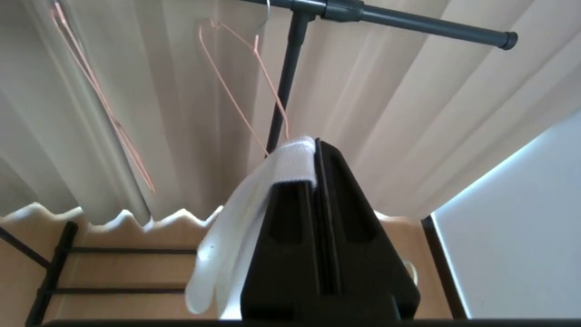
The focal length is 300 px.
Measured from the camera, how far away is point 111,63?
0.682m

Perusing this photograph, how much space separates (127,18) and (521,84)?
1.015 meters

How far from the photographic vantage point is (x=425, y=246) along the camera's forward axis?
62.52 inches

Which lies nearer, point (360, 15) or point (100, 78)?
point (360, 15)

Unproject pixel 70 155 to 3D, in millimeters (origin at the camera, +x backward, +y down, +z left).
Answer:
(-938, -25, 706)

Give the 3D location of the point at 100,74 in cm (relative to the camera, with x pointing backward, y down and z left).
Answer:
(-69.4, -21.2, 45.0)

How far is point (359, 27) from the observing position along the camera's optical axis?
66.2cm

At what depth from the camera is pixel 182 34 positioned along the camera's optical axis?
0.643 meters

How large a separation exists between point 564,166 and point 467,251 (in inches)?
21.54

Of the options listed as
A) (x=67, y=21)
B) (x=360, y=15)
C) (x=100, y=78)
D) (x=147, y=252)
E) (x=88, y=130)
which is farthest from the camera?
(x=147, y=252)

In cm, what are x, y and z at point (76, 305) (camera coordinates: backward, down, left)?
(-112.1, 54.5, 82.1)

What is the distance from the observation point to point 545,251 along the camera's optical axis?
101.5 centimetres

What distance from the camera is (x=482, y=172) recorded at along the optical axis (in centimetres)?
122.8

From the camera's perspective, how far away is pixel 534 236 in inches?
41.43

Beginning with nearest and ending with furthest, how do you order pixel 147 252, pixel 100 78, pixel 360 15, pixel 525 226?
pixel 360 15 < pixel 100 78 < pixel 525 226 < pixel 147 252

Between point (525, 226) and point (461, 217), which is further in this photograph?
point (461, 217)

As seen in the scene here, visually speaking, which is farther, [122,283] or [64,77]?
[122,283]

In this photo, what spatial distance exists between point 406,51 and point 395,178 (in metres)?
0.612

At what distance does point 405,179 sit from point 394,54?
63.7cm

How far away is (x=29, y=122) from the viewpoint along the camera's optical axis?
793 mm

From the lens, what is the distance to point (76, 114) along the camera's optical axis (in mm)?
838

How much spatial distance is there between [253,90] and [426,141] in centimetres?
61.9

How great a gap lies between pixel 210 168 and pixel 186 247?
462 millimetres
